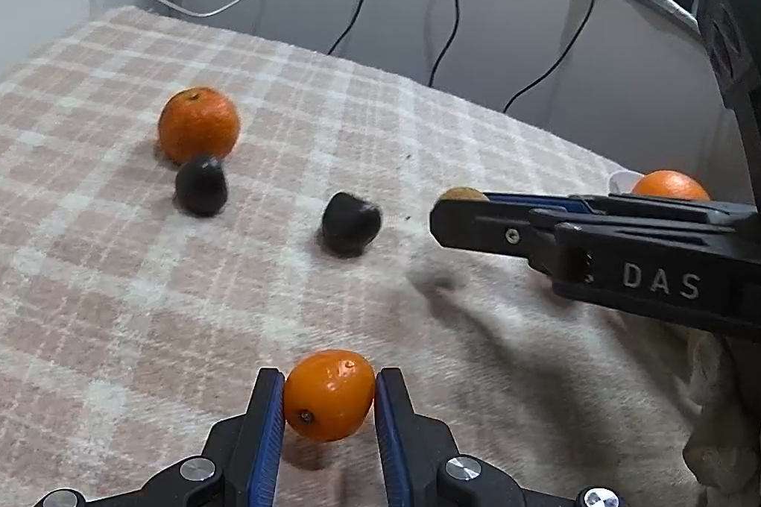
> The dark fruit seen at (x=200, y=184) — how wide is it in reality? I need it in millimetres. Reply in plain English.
The breadth of the dark fruit seen at (x=200, y=184) is about 21 millimetres.
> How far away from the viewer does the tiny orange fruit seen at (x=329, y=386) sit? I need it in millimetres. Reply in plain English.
Relative to the camera, the tiny orange fruit seen at (x=329, y=386) sits at a depth of 114 millimetres.
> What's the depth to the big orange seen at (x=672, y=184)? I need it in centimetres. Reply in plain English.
The big orange seen at (x=672, y=184) appears at a camera distance of 22.0 centimetres.
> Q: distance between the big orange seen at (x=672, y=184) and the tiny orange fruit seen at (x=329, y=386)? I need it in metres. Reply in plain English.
The segment joining the big orange seen at (x=672, y=184) and the tiny orange fruit seen at (x=329, y=386) has a length of 0.249 metres.
